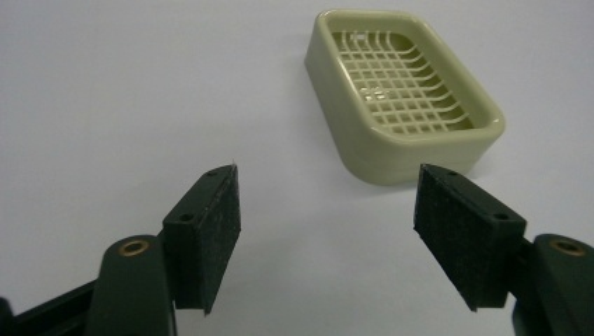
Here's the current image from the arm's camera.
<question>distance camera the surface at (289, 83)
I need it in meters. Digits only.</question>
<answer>0.207</answer>
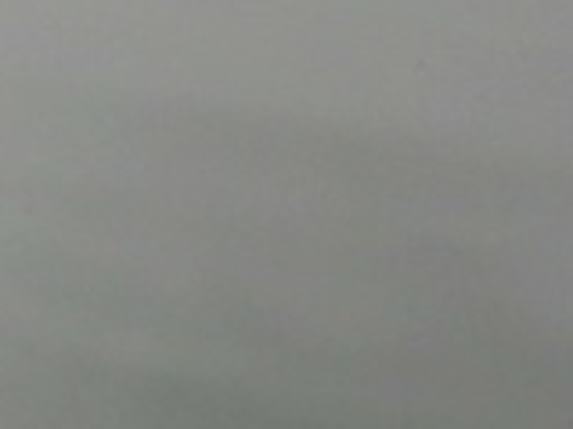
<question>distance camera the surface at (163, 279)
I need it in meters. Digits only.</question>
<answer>0.150</answer>
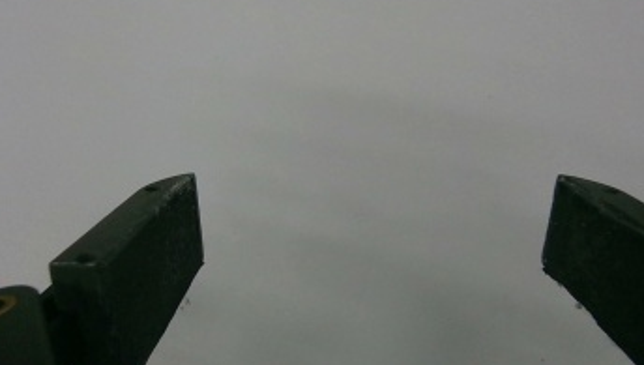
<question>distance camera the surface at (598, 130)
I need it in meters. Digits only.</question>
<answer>0.160</answer>
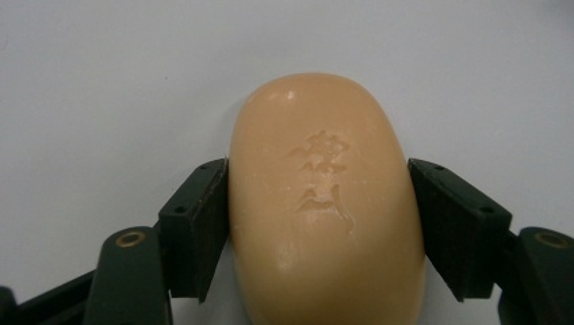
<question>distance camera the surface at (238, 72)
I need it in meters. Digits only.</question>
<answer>0.129</answer>
